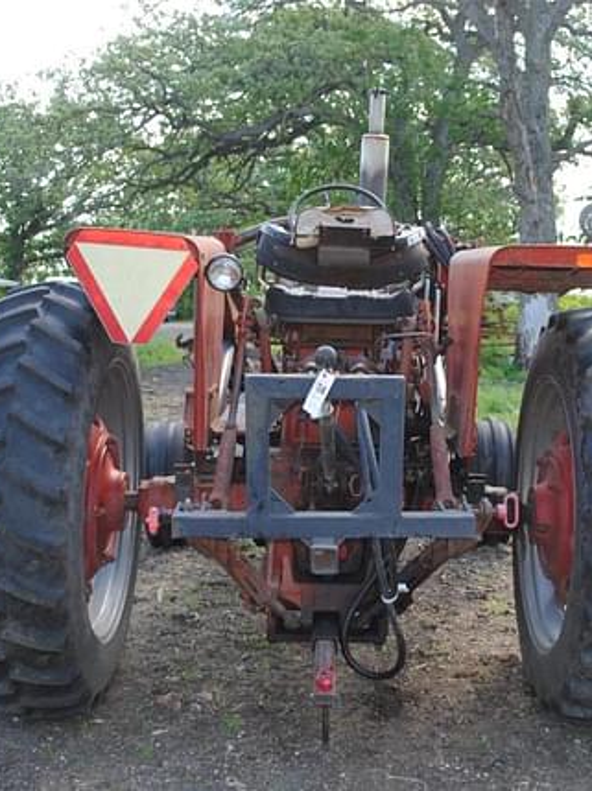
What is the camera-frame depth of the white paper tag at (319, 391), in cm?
317.2
